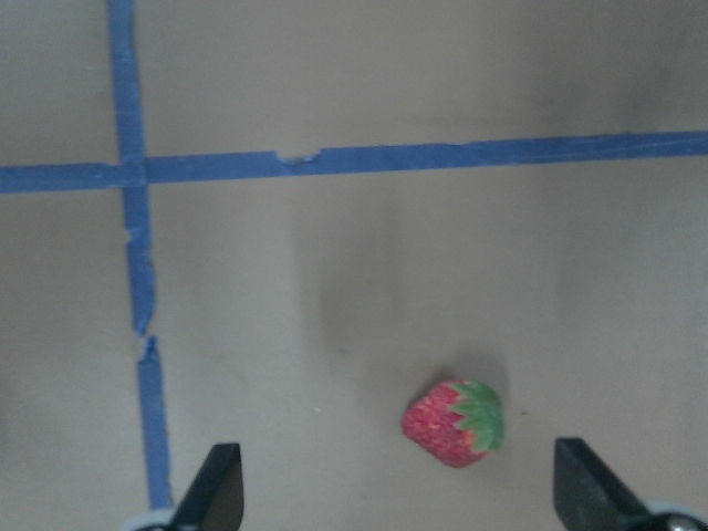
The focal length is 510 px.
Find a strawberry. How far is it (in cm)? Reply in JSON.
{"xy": [456, 423], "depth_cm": 18.6}
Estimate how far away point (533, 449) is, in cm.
21.9
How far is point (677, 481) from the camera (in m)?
0.22
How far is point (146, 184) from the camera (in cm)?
19.4
